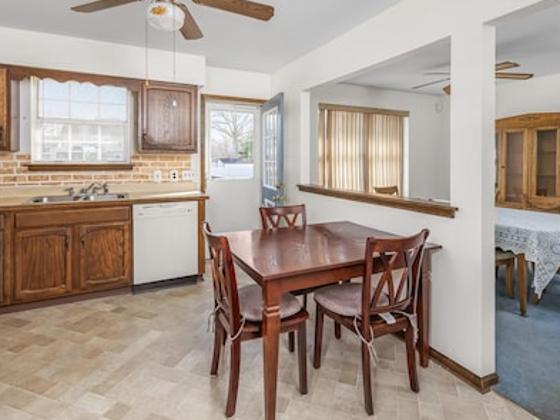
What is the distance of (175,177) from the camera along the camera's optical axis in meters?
4.29

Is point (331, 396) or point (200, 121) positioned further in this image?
point (200, 121)

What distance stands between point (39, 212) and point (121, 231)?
0.68 metres

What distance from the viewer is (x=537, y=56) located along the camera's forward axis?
3908mm

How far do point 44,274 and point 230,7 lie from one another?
2.70m

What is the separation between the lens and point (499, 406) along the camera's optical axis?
1.99 meters

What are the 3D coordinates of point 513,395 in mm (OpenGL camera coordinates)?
(1306, -1027, -2084)

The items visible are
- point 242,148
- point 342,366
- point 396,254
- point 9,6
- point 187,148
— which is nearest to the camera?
point 396,254

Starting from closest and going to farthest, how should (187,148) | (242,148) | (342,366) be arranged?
(342,366), (187,148), (242,148)

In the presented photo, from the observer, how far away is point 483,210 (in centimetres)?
210

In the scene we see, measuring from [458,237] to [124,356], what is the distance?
2284 millimetres

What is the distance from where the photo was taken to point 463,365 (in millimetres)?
2241

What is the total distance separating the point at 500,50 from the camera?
12.2ft

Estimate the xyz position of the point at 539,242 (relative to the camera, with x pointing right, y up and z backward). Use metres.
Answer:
(2.04, -0.25, -2.87)

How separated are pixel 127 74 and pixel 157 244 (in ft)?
5.97

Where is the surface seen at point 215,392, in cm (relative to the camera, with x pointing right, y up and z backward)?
(-36, -102, -211)

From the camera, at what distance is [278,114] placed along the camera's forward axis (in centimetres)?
413

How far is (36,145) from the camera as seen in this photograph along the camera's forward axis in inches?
142

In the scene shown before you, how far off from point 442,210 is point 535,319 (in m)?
1.56

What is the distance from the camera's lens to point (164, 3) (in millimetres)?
1927

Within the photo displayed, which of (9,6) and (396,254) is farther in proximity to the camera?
(9,6)

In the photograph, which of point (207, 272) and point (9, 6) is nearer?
point (9, 6)

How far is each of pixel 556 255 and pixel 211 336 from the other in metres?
2.74
